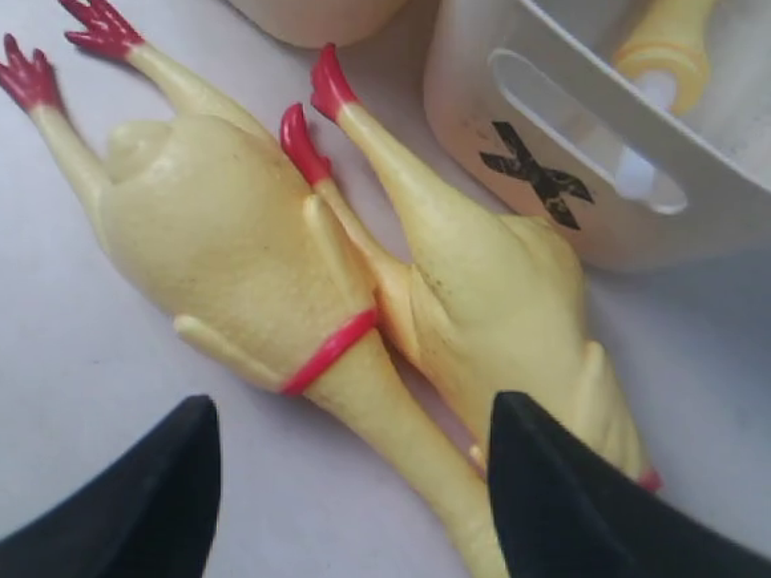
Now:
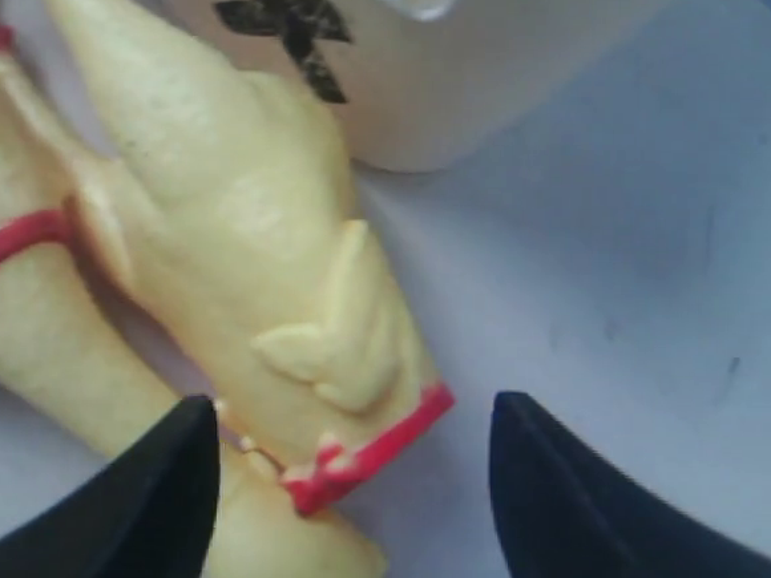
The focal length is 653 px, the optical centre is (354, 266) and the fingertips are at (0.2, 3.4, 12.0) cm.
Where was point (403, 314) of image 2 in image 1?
[628, 421]
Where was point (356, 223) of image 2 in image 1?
[595, 346]
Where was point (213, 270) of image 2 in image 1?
[489, 371]
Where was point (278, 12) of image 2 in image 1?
[533, 171]
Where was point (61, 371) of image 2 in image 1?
[380, 419]
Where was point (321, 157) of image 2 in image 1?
[568, 297]
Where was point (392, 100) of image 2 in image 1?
[619, 237]
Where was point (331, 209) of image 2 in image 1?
[577, 338]
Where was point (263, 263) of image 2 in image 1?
[528, 375]
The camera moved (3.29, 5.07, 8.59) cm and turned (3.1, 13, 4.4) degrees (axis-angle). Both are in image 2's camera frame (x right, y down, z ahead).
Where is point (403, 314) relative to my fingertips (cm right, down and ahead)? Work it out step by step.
Match in image 1: (628, 421)
Lens distortion: small
With the camera's turn undone = (628, 421) rotated by (-3.1, -13, -4.4) degrees = (480, 432)
Shift in y = 432 - 314 = 118 px
Pixels from centre = 432 - 266 = 166 px
Depth = (focal length × move down - pixels from centre × move ahead) / shift = (653 × 5.07 - 166 × 8.59) / 118 = (3310.71 - 1425.94) / 118 = 1884.77 / 118 = 16.0 cm
Right of the camera = (x - centre x) × depth / focal length = (403 - 354) × 16.0 / 653 = 1.2 cm
Down from the camera = (y - centre y) × depth / focal length = (314 - 266) × 16.0 / 653 = 1.2 cm
From the fingertips = (right, down, depth) - fingertips = (1.2, 1.2, 16.0) - (0.2, 3.4, 12.0) = (1.0, -2.2, 4.0) cm
Would closing now pinch that exact spot? no
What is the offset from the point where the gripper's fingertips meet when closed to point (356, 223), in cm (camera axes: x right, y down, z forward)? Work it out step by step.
Match in image 1: (595, 346)
Lens distortion: small
With the camera's turn undone = (595, 346) rotated by (-3.1, -13, -4.4) degrees = (445, 364)
Shift in y = 364 - 223 = 141 px
Pixels from centre = 364 - 266 = 98 px
Depth = (focal length × move down - pixels from centre × move ahead) / shift = (653 × 5.07 - 98 × 8.59) / 141 = (3310.71 - 841.82) / 141 = 2468.89 / 141 = 17.5 cm
Right of the camera = (x - centre x) × depth / focal length = (356 - 354) × 17.5 / 653 = 0.1 cm
Down from the camera = (y - centre y) × depth / focal length = (223 - 266) × 17.5 / 653 = -1.2 cm
From the fingertips = (right, down, depth) - fingertips = (0.1, -1.2, 17.5) - (0.2, 3.4, 12.0) = (-0.1, -4.6, 5.5) cm
Would closing now pinch that exact spot? no
